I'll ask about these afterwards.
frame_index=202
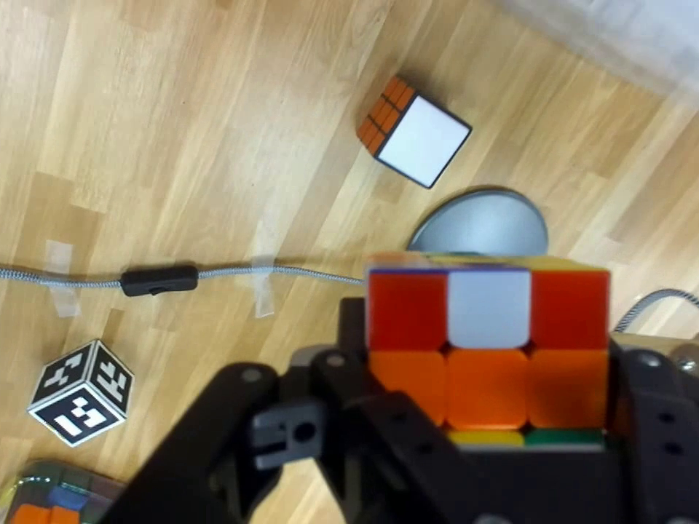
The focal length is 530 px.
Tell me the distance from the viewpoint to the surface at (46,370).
Approx. 18.6 inches
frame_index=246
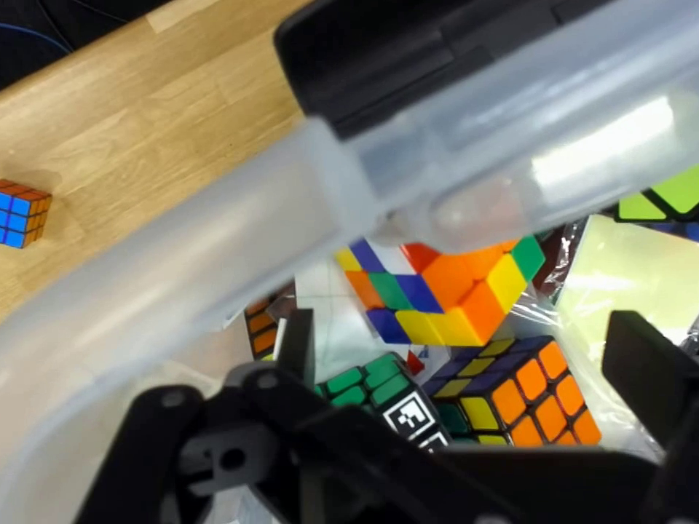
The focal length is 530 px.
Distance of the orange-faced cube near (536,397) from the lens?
Approx. 9.3 inches
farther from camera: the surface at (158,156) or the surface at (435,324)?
The surface at (158,156)
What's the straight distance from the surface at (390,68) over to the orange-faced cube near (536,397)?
Approx. 6.8 inches
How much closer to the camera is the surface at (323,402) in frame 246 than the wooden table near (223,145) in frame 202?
12.1 inches
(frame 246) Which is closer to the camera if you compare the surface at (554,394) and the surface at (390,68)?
The surface at (390,68)
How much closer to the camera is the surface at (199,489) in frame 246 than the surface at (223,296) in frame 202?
14.6 inches
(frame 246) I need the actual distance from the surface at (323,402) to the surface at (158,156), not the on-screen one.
Approx. 10.4 inches
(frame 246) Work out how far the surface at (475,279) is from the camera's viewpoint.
Approx. 7.8 inches
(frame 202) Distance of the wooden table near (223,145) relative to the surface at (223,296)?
Approx. 5.5 inches
